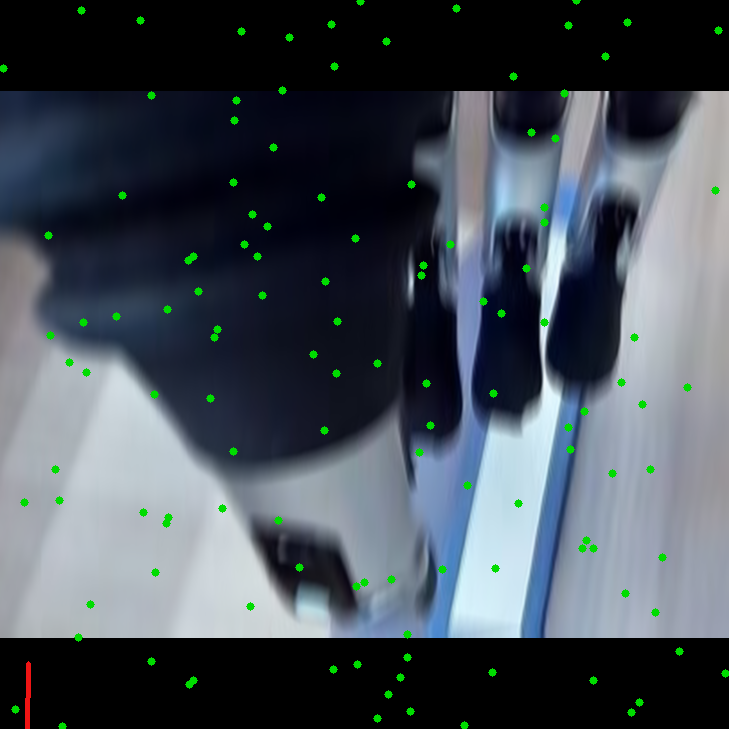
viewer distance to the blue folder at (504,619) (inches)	8.2
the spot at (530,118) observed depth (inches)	4.1
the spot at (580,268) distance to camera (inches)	4.7
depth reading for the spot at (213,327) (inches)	2.2
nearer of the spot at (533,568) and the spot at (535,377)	spot at (535,377)
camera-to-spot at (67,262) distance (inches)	2.2
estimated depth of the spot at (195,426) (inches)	2.7
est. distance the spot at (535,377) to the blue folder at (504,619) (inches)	5.1
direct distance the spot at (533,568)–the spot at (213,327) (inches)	7.7
